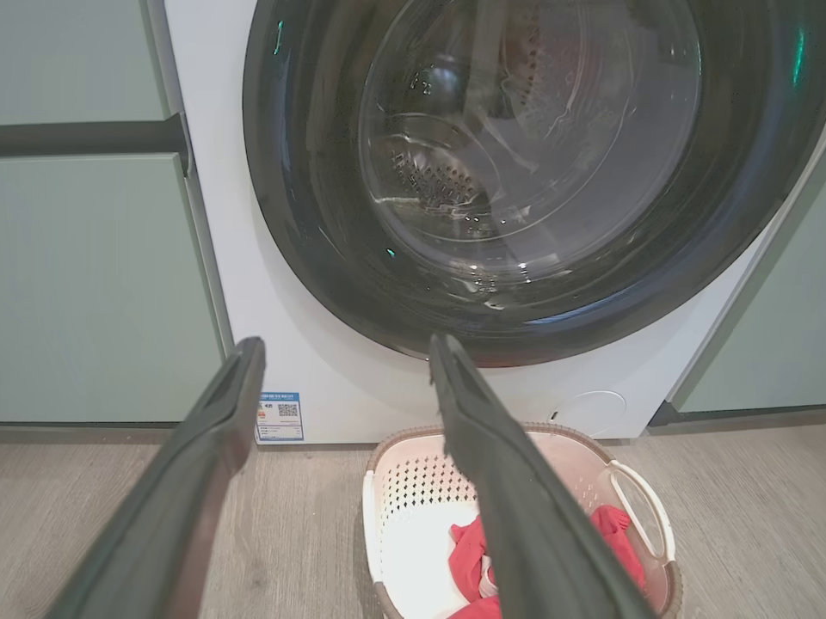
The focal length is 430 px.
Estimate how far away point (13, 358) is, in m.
0.539
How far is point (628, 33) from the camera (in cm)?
34.1
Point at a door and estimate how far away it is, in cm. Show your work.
Location: (541, 171)
Opposite edges: (253, 183), (788, 183)
Apparent size = 788 - 253 = 535 px
Real size: about 47.2 cm
Depth = focal length * real size / apparent size = 430 * 47.2 / 535 = 37.9 cm
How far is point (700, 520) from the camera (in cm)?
57.6
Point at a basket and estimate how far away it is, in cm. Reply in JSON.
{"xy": [414, 489], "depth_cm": 57.0}
